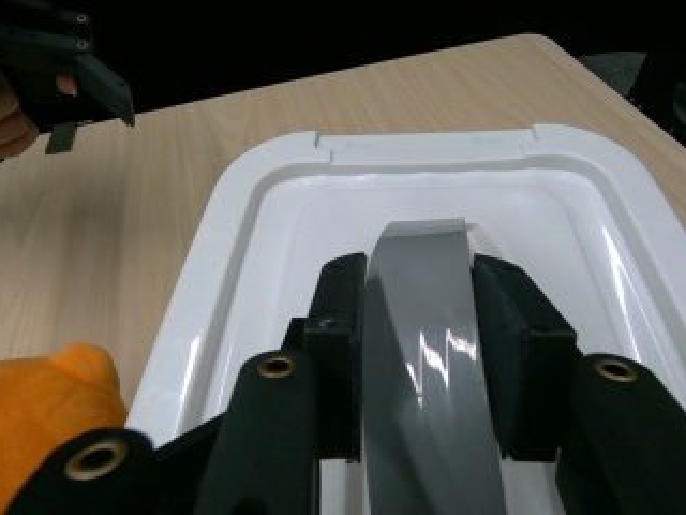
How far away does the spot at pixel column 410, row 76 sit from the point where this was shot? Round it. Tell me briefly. The camera is separated from the spot at pixel column 410, row 76 by 0.48 meters.
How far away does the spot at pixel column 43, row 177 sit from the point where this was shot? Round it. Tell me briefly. The camera is separated from the spot at pixel column 43, row 177 by 0.42 meters.
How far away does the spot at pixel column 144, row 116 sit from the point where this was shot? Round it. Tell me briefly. The camera is separated from the spot at pixel column 144, row 116 by 0.47 meters.
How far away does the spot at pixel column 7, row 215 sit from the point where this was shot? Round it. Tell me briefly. The camera is separated from the spot at pixel column 7, row 215 by 0.39 meters.
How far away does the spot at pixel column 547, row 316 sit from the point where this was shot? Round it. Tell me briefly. The camera is separated from the spot at pixel column 547, row 316 by 0.07 meters.
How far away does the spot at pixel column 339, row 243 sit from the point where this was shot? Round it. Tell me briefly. The camera is separated from the spot at pixel column 339, row 243 by 0.17 meters.
